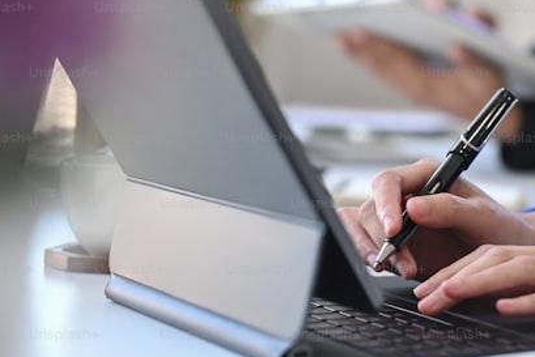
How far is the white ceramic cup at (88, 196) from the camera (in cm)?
96.1
